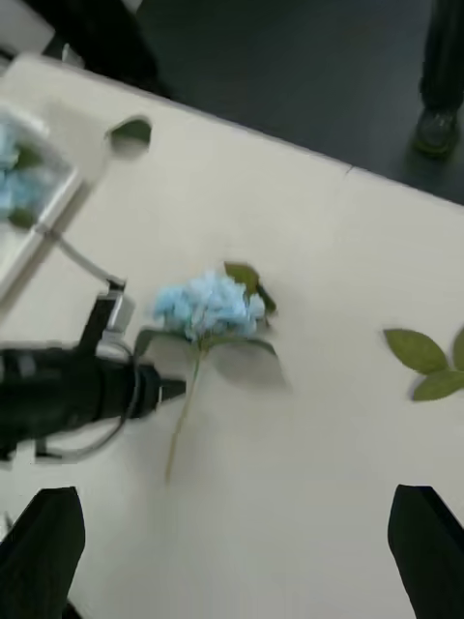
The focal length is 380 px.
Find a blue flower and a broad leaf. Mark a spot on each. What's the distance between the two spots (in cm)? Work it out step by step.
Blue flower: pixel (210, 304), depth ≈ 46.4 cm
Broad leaf: pixel (416, 351), depth ≈ 45.1 cm
Difference across the image ≈ 25.3 cm
Depth difference = 46.4 − 45.1 = 1.3 cm
Total distance = √(difference across the image² + depth difference²) = √(25.3² + 1.3²) = 25.3 cm
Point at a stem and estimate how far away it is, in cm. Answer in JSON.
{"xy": [183, 418], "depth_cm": 52.8}
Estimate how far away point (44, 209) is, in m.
0.684
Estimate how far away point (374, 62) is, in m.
1.387
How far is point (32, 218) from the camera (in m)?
0.678
